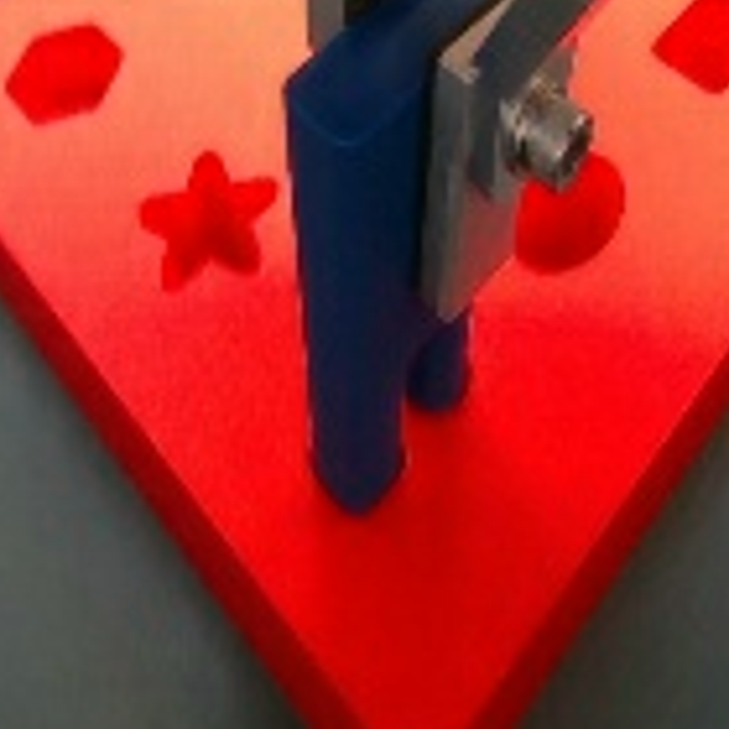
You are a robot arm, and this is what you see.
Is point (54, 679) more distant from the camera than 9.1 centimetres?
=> Yes.
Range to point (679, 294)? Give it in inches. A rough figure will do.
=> 8 inches.
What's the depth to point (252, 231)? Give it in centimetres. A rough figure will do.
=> 22 centimetres.
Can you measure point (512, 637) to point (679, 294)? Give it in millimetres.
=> 82 millimetres.
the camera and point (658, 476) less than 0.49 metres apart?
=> Yes.
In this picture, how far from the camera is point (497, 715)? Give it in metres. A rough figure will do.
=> 0.17 metres.
